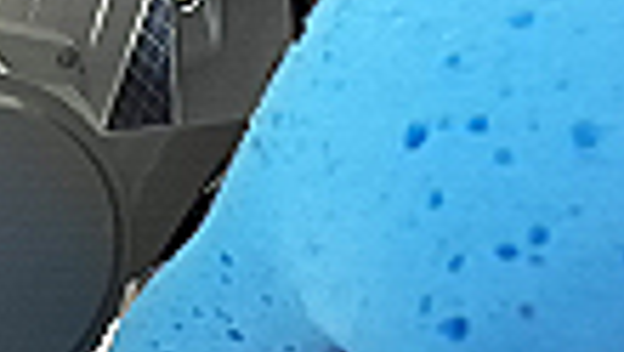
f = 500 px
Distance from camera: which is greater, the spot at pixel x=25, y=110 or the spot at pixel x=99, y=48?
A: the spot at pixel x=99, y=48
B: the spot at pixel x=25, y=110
A

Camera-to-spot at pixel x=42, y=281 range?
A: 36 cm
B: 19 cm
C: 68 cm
B

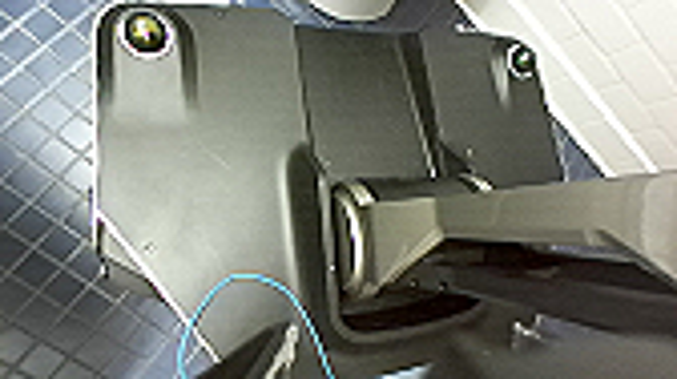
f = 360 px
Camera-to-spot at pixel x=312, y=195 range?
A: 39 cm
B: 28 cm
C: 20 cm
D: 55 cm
A

